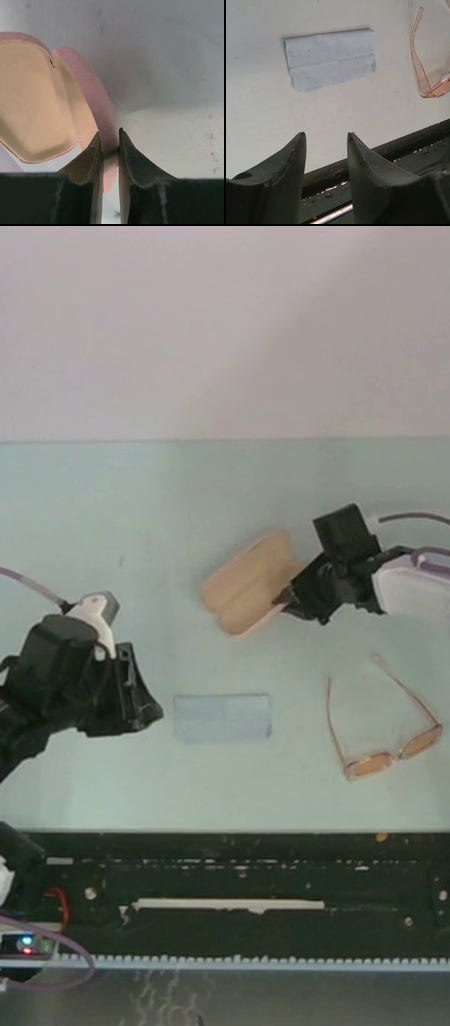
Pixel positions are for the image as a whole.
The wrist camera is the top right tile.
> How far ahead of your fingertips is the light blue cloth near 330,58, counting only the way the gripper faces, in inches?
6.2 in
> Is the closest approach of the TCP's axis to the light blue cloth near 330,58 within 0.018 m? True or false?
False
